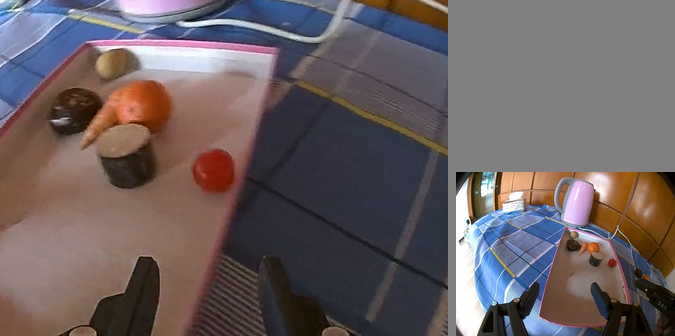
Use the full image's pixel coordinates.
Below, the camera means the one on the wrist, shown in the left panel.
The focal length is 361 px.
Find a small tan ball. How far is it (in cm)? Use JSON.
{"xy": [115, 64], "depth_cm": 30.6}
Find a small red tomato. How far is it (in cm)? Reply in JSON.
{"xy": [213, 170], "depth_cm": 20.6}
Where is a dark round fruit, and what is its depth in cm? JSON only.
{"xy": [75, 110], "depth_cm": 25.6}
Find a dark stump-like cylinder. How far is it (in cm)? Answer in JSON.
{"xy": [126, 163], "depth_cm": 21.0}
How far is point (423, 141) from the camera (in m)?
0.239
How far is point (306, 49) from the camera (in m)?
0.325
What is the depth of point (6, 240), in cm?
20.5
